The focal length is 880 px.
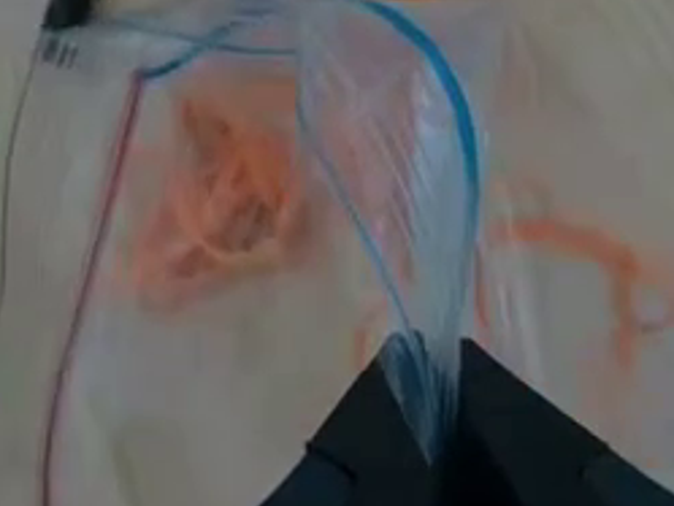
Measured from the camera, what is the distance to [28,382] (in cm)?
36.8

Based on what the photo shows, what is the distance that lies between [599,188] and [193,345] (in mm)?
157

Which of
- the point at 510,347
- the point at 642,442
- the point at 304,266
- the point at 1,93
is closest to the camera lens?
the point at 642,442

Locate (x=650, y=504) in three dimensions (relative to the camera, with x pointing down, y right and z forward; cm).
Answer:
(1.8, 2.2, 6.3)

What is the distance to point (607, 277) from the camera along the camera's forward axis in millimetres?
256

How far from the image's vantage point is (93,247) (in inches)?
14.21

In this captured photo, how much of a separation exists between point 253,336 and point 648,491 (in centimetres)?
25.6

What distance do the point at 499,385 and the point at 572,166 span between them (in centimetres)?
19.4

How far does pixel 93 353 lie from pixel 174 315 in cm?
4.3

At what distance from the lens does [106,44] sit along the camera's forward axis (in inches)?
14.78

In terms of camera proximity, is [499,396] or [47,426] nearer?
[499,396]

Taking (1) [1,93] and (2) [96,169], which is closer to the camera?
(2) [96,169]

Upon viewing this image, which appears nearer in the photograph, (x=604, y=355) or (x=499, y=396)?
(x=499, y=396)

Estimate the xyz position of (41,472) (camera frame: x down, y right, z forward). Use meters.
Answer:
(0.088, -0.118, 0.356)

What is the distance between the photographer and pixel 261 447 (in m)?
0.305

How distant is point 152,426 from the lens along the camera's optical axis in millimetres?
331

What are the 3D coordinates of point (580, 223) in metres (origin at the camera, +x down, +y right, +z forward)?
(-0.009, 0.073, 0.262)

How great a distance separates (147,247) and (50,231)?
5.6cm

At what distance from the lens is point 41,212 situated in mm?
380

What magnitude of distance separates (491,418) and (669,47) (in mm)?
211

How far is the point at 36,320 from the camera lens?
37.1 centimetres

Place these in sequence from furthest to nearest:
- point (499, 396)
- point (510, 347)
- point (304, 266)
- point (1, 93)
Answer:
1. point (1, 93)
2. point (304, 266)
3. point (510, 347)
4. point (499, 396)

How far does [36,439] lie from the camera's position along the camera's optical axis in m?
0.361
